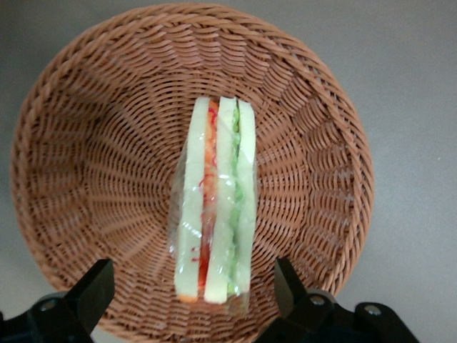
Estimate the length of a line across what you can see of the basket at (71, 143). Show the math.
True span ≈ 28.2 cm
Edges: (11, 173), (372, 173)
Apparent span = 372 - 11 = 361 px
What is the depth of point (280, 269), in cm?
13.1
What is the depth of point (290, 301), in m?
0.112
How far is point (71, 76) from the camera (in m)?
0.207
